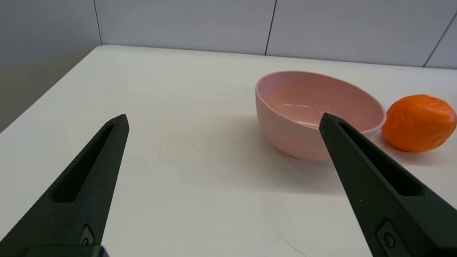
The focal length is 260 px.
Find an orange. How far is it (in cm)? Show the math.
Position in the image: (420, 123)
Edge pixels: (412, 152), (428, 95)
Span in pixels = sqrt((428 - 412)^2 + (152 - 95)^2) = 59 px
Actual span ≈ 7.5 cm
Distance from the camera = focal length * actual span / span in pixels = 260 * 7.5 / 59 = 33.1 cm
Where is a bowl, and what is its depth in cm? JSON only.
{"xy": [298, 95], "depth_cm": 36.5}
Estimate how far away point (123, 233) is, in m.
0.226
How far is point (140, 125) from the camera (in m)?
0.356
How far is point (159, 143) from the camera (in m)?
0.328
